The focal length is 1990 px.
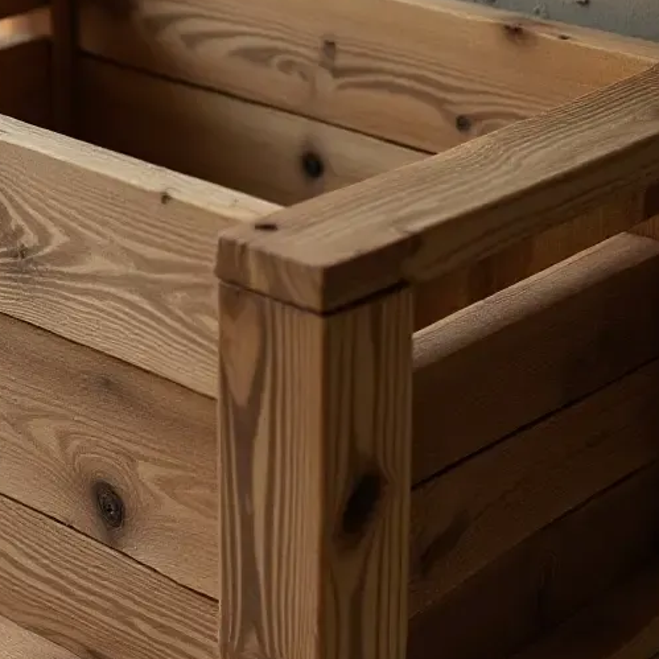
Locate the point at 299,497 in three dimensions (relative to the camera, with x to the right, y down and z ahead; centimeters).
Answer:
(-1, 7, 90)

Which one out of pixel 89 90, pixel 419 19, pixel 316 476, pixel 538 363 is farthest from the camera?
pixel 89 90

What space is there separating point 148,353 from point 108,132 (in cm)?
51

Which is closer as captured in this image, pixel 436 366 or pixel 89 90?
pixel 436 366

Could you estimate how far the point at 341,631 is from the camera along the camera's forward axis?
3.05 ft

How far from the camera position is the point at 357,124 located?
4.29 ft

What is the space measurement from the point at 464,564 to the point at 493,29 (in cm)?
35

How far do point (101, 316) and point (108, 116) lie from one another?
1.59 ft

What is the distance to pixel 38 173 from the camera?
1.01 metres

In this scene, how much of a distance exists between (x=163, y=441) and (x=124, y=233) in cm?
11

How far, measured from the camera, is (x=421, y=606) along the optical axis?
101 cm

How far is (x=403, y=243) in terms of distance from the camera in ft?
2.89

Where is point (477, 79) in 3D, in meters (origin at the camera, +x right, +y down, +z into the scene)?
(0.09, -0.15, 1.22)

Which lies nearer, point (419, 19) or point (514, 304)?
point (514, 304)

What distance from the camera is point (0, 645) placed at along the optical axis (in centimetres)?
112

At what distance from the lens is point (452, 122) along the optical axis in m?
1.25

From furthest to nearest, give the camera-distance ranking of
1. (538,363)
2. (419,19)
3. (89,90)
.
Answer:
(89,90) → (419,19) → (538,363)

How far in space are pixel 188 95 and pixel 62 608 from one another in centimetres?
44

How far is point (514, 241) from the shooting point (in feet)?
3.12

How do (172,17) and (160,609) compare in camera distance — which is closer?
(160,609)

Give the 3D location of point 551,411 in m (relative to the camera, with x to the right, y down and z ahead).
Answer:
(0.12, 0.04, 1.07)

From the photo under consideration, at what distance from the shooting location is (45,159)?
1001mm

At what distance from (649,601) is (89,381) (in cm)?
36
